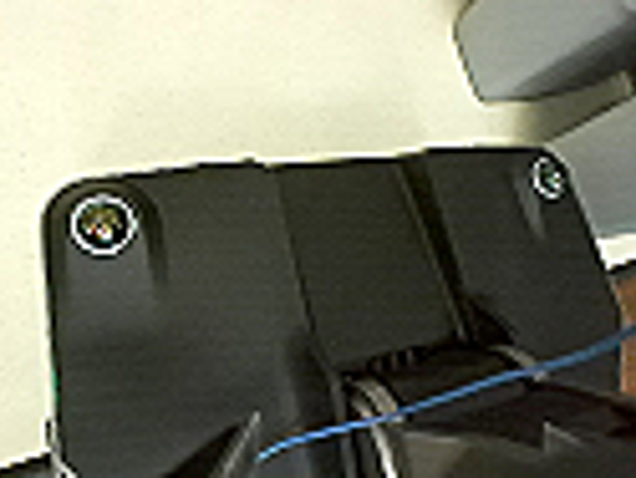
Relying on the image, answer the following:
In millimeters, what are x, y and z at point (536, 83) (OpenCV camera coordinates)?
(433, -307, 903)

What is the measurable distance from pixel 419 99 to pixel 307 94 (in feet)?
0.778

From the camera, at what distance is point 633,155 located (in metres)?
0.725

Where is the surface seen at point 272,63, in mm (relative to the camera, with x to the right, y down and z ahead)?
(-84, -323, 847)

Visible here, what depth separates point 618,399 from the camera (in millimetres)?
263

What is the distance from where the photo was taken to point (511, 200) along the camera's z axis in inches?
22.87

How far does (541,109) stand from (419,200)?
0.611 metres

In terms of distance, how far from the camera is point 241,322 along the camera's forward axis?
0.436 metres

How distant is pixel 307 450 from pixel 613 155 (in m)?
0.698

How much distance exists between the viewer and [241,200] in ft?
1.545

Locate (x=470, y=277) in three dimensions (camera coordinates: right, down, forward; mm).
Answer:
(175, 44, 525)

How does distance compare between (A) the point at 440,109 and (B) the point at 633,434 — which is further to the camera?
(A) the point at 440,109

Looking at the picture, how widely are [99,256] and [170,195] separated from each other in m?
0.086

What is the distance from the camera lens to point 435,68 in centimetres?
95.1

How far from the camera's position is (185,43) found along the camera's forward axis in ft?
2.569

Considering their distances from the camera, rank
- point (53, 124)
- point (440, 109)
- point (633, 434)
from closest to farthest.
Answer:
1. point (633, 434)
2. point (53, 124)
3. point (440, 109)

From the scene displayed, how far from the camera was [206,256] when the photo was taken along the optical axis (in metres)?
0.446

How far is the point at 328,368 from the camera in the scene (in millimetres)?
404

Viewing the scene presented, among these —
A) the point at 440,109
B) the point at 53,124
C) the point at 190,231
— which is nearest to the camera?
the point at 190,231

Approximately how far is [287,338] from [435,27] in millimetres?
802

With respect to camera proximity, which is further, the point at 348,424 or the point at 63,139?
the point at 63,139

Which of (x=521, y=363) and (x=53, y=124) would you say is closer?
(x=521, y=363)

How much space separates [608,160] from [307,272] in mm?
597
